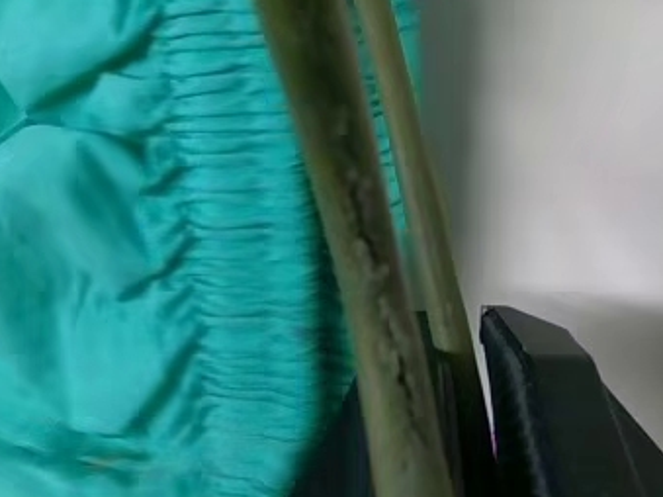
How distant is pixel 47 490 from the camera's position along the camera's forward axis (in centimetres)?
14.2

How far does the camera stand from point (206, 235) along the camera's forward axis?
10.4 cm

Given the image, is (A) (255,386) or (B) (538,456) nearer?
(B) (538,456)

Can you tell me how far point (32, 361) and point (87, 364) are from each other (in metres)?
0.01

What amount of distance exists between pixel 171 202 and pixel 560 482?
65 mm

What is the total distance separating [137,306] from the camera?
11.4 cm

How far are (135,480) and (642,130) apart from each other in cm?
9.7

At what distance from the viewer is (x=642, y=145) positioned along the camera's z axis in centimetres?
11.8

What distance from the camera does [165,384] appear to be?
0.11 metres

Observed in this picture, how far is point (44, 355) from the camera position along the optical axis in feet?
0.42

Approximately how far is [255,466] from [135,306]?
29mm

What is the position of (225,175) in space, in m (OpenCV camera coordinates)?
(-0.013, -0.009, 0.101)

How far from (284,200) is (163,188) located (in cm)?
1.8

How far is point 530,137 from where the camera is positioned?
0.13 meters

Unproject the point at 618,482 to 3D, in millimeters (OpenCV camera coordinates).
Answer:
(24, 20, 63)

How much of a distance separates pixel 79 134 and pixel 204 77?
0.081ft

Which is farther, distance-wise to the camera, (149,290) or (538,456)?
(149,290)

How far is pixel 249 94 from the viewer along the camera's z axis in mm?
98

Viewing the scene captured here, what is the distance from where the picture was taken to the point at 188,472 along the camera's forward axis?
11.5 centimetres

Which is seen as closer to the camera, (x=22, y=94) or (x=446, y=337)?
(x=446, y=337)

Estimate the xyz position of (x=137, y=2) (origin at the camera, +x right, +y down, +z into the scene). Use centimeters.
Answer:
(-2.5, -3.2, 10.3)
